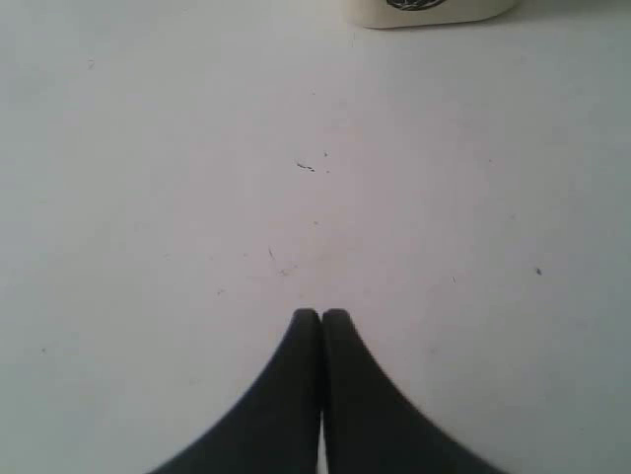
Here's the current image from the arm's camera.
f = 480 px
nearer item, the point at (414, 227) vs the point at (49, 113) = The point at (414, 227).
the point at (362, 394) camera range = 0.079m.
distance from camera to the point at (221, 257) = 0.272m.
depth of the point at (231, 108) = 0.365m.
